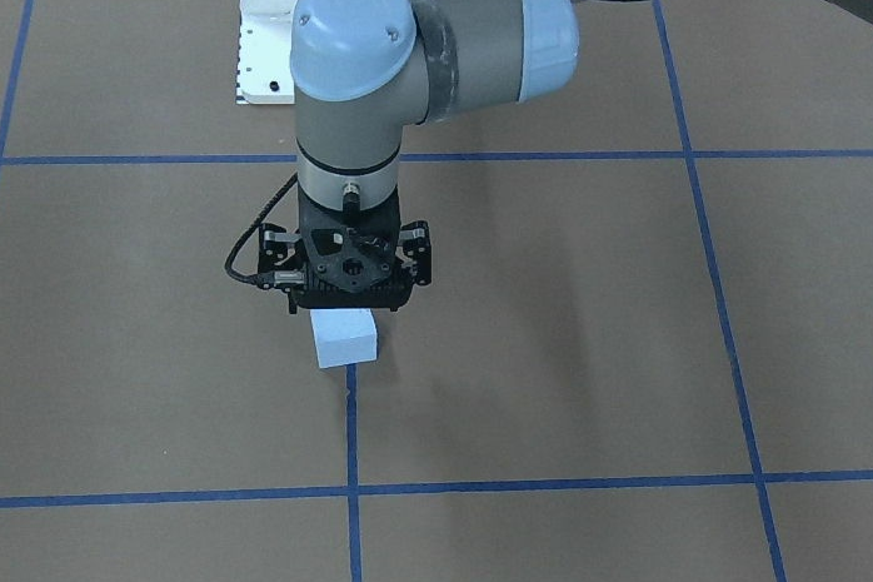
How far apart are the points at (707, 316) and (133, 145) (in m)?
0.669
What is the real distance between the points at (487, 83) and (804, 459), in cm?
53.5
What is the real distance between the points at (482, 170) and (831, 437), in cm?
47.2
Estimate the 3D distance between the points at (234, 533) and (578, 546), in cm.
32.3
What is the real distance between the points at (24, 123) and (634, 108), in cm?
71.8
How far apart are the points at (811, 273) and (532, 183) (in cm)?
32.5
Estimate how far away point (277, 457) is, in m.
0.844
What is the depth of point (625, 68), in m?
1.072
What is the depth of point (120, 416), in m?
0.853
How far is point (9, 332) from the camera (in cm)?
88.3
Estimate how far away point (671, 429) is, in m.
0.877
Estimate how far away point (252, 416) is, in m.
0.858
